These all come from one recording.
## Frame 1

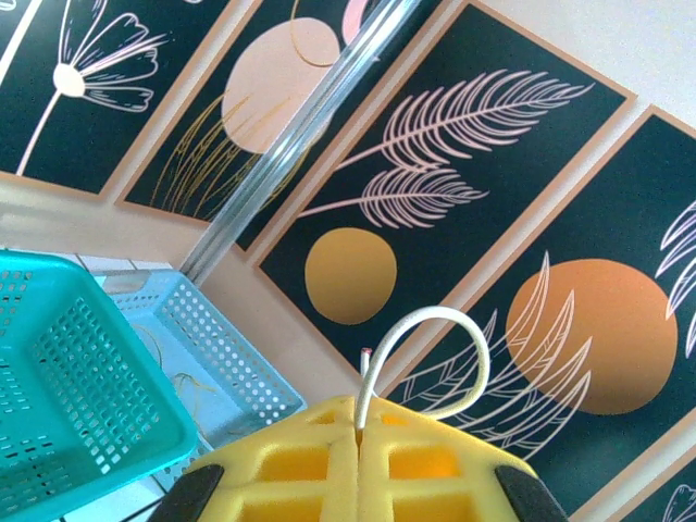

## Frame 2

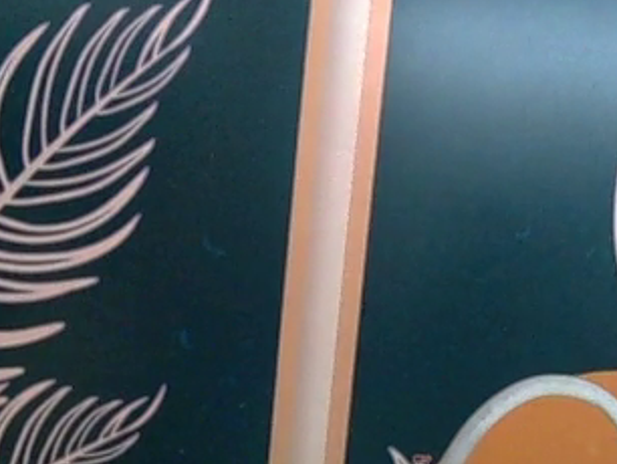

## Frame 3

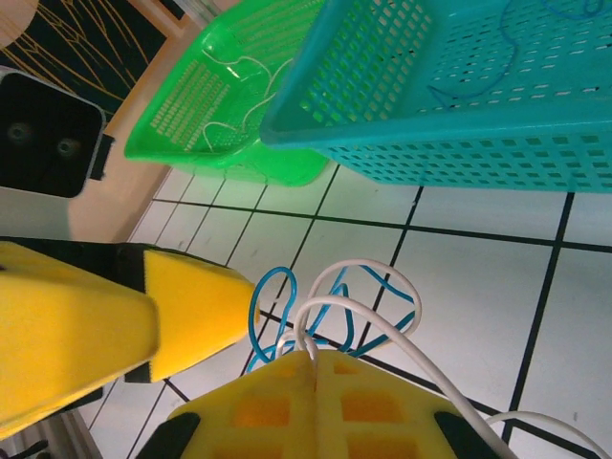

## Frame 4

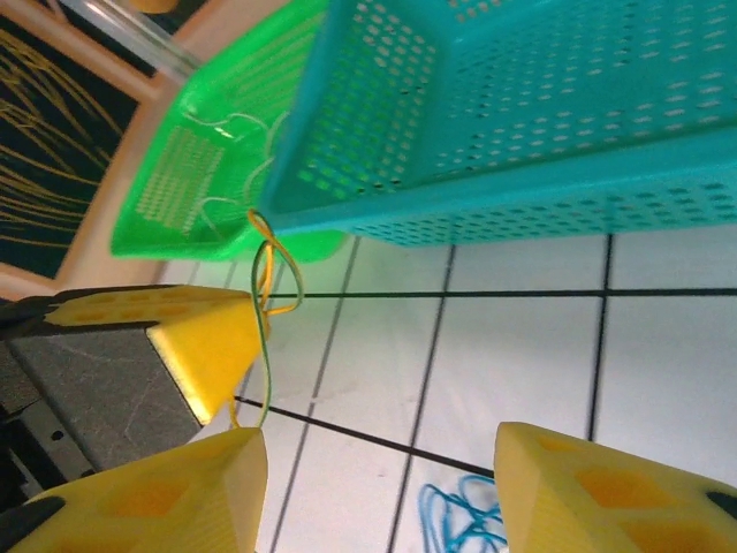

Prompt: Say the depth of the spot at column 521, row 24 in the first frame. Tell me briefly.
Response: Estimated at 27.5 inches.

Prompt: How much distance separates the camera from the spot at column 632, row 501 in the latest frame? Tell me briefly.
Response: Somewhere near 2.7 inches.

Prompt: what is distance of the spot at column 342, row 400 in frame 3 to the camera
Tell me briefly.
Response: 2.7 inches, roughly.

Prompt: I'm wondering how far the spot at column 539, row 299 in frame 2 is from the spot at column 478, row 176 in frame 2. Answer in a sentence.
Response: It's about 2.8 inches.

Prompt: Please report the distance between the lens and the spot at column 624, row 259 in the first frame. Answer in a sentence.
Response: I'd say 24.6 inches.

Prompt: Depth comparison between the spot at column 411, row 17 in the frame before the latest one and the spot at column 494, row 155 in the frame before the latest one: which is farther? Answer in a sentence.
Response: The more distant is the spot at column 411, row 17 in the frame before the latest one.

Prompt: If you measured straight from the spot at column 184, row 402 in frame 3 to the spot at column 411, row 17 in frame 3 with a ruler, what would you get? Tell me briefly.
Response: 16.3 inches or so.

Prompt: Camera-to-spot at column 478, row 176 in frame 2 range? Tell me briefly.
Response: 15.9 inches.

